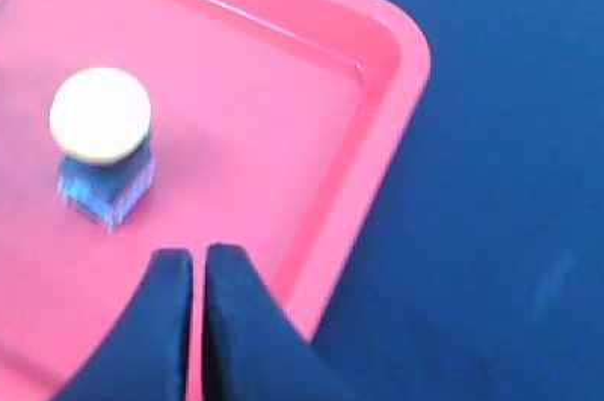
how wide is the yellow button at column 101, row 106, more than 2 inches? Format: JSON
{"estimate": false}

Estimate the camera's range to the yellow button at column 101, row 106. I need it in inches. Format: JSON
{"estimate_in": 11.5}

